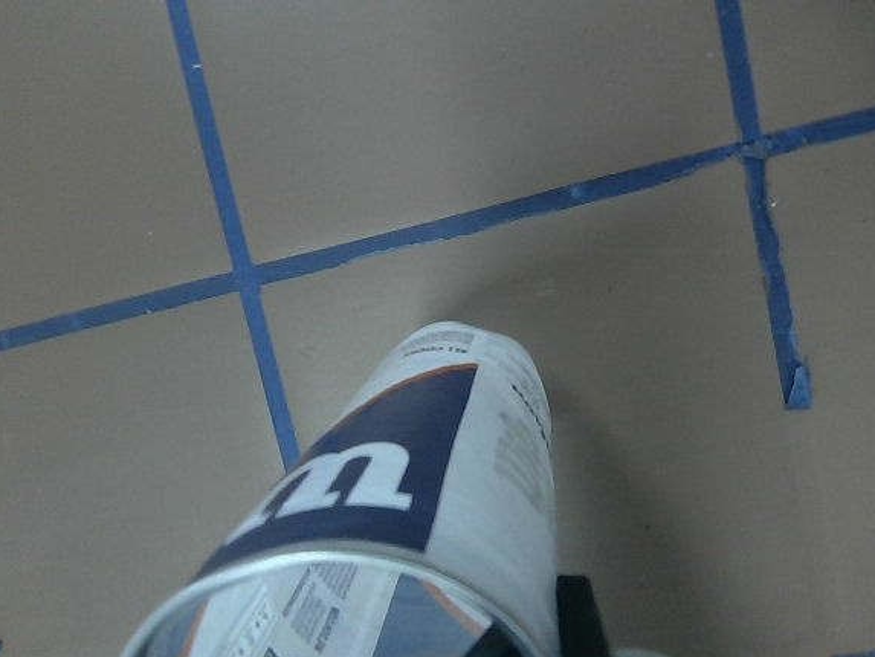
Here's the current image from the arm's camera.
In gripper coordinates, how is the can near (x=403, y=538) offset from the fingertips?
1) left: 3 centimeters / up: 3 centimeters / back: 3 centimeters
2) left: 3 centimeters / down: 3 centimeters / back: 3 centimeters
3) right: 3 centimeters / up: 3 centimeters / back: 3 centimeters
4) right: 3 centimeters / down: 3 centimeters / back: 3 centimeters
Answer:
1)
